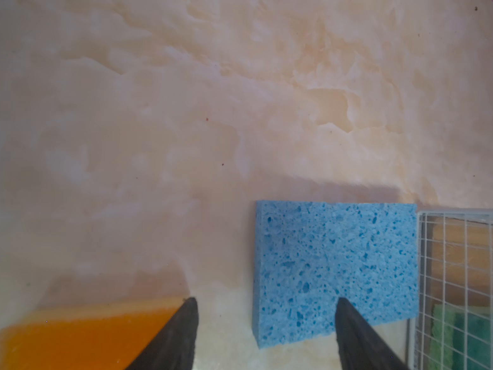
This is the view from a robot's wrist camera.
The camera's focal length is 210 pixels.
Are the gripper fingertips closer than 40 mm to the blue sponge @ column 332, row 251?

No.

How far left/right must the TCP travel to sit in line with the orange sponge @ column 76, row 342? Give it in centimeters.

7.7 to the left

